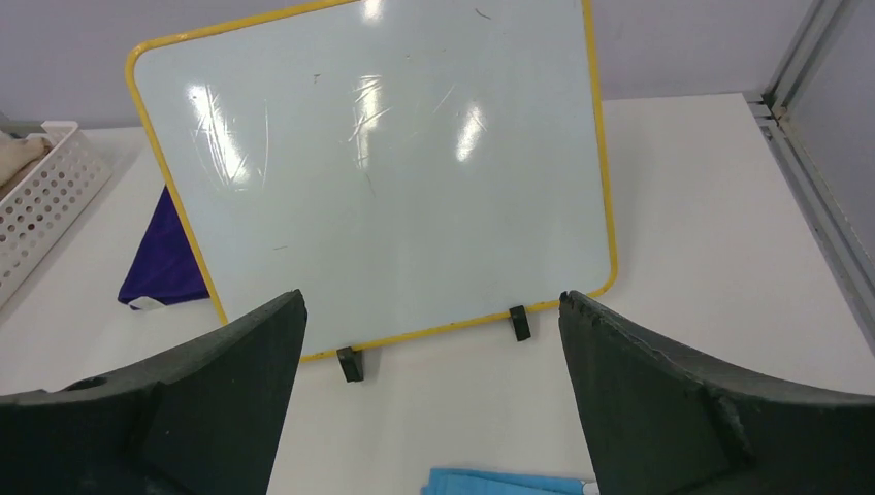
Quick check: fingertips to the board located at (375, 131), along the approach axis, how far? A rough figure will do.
21 cm.
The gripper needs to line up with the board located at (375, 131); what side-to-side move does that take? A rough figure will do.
Left by 5 cm.
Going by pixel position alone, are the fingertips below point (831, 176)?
Yes.
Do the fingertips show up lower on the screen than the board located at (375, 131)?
Yes.
